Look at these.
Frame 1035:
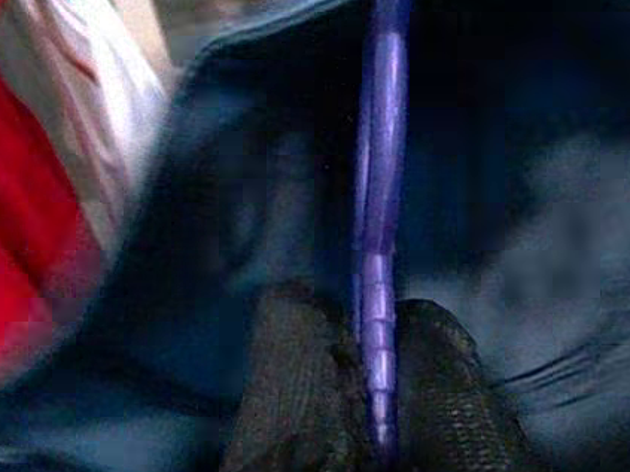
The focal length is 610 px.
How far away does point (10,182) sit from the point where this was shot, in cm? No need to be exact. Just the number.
36
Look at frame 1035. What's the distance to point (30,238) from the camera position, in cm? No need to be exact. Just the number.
37
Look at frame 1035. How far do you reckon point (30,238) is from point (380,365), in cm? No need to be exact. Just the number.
35
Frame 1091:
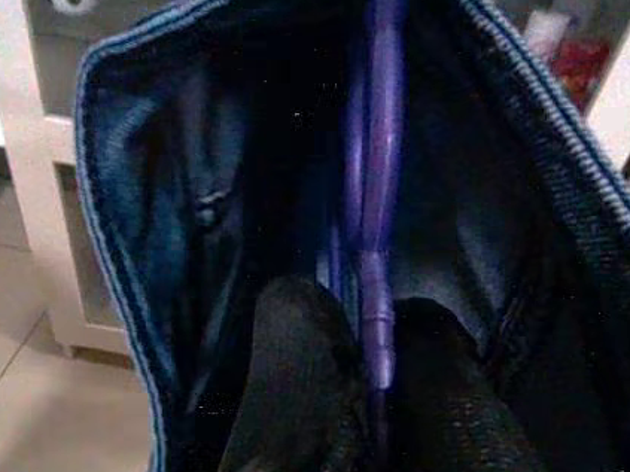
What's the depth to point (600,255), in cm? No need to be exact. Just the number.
8
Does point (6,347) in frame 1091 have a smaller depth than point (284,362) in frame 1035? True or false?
False.
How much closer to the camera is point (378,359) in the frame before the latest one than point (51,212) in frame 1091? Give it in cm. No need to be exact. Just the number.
76
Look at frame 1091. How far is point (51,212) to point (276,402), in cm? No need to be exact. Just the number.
84
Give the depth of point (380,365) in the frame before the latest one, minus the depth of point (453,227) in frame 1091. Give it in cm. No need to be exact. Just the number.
-4
